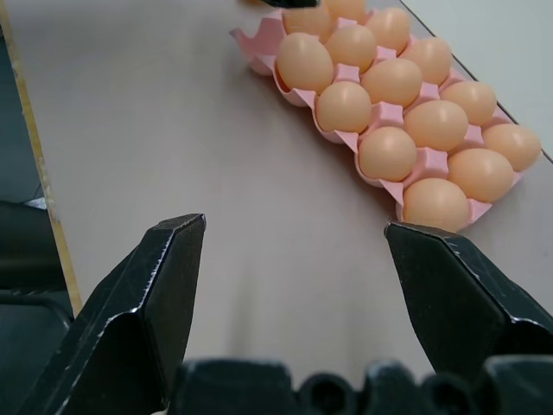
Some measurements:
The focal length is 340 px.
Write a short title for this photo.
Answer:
Eggs in a Pink Tray
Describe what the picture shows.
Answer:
A black two-jawed gripper is held open over a pale tabletop, with a pink tray of light brown eggs at the upper right.
Find the distance between the spot at pixel x=245, y=94 and the carton located at x=260, y=47.
Answer:
0.044 m
What's the range from the camera to the carton located at x=260, y=47?
Answer:
0.284 m
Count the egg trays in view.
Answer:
One
